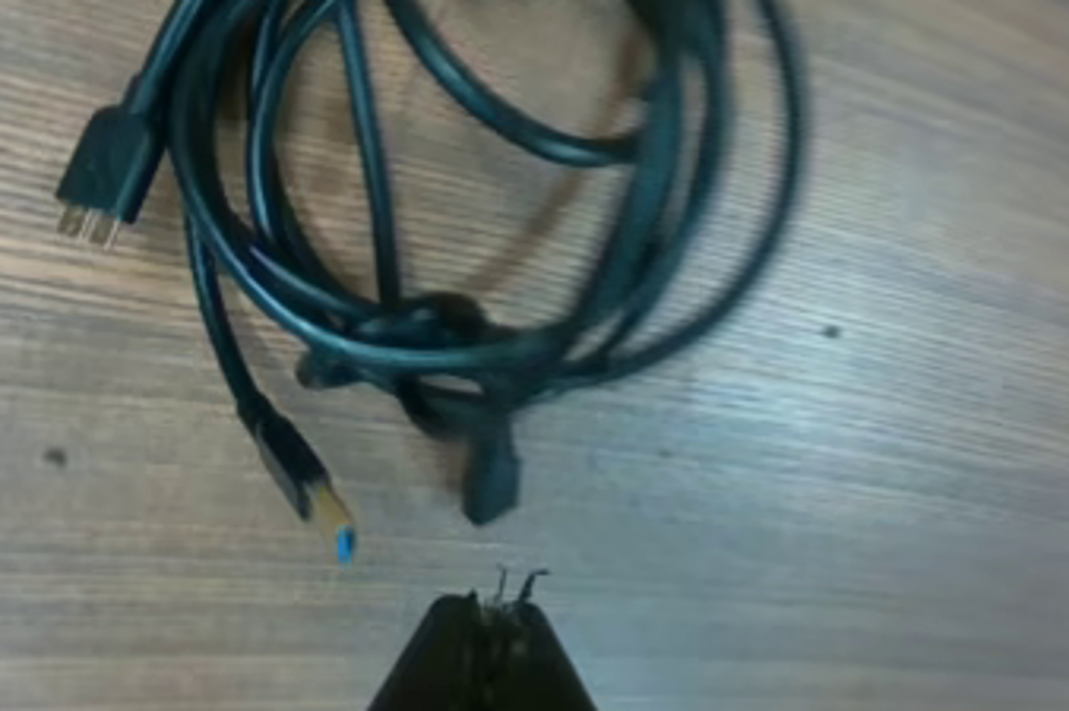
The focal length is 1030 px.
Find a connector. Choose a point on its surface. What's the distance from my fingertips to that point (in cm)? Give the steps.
Where the fingertips would meet: pixel (488, 650), depth ≈ 9.5 cm
Connector: pixel (105, 184), depth ≈ 19.6 cm
Ahead = object depth − fingertip depth = 19.6 − 9.5 = 10.1 cm
Right of the fingertips ≈ -7.4 cm
Down from the fingertips ≈ -5.3 cm
Total distance = √(ahead² + right² + down²) = √(10.1² + (-7.4)² + (-5.3)²) = 13.6 cm
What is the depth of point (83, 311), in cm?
23.1
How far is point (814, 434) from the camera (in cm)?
32.5
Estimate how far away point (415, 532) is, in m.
0.28
